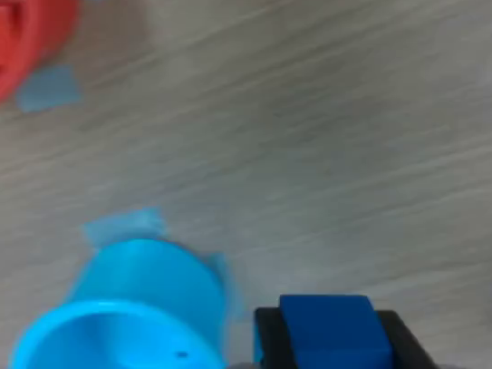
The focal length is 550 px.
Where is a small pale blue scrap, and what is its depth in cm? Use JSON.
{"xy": [50, 87], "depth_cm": 27.8}
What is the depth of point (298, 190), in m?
0.285
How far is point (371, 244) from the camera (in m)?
0.291
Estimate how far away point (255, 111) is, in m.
0.273
